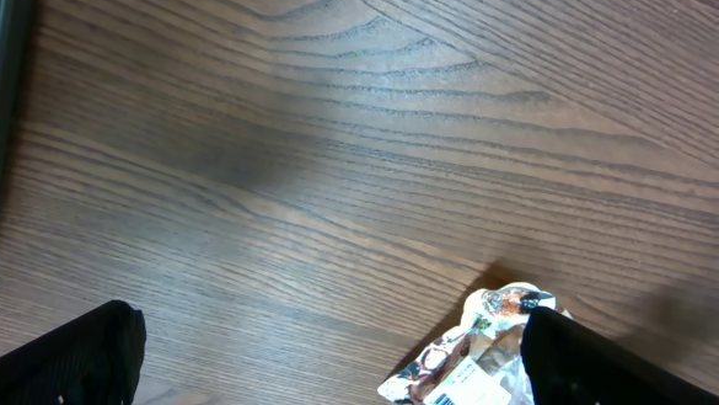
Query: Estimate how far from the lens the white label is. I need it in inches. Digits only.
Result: 10.8
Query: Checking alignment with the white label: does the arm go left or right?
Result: right
